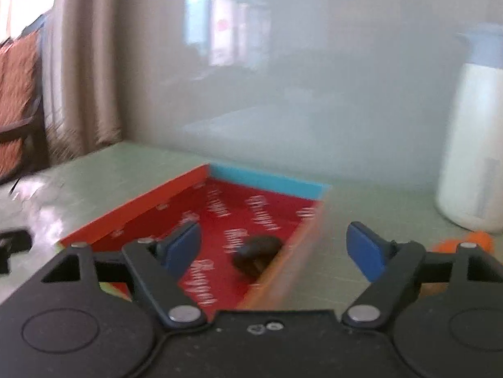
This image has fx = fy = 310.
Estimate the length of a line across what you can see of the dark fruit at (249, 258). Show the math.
Actual size ≈ 4.9 cm
Endpoints: (239, 273), (269, 234)
Apparent size = √((269 - 239)² + (273 - 234)²) = 49 px
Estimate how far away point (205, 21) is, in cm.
57.6
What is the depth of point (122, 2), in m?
0.67
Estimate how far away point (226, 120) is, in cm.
61.3
